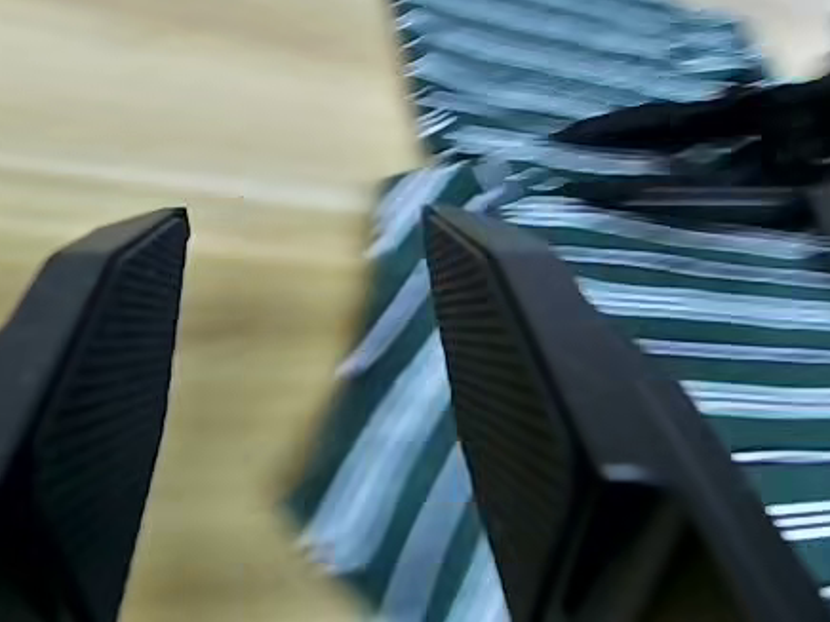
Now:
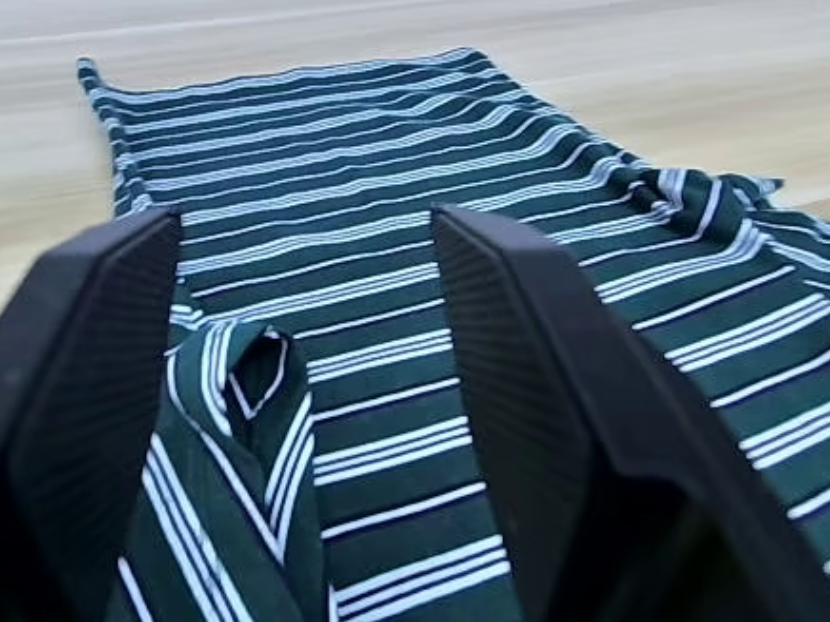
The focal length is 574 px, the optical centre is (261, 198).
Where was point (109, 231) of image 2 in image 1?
on the gripper
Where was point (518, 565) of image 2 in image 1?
on the gripper
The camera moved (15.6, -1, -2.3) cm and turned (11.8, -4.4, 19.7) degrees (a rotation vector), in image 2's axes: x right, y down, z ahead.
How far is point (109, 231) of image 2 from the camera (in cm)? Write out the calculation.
In image 1: it moves with the camera, so can't triangulate
Estimated depth ≈ 8.1 cm
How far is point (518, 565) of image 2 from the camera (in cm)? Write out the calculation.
In image 1: it moves with the camera, so can't triangulate
Estimated depth ≈ 7.0 cm
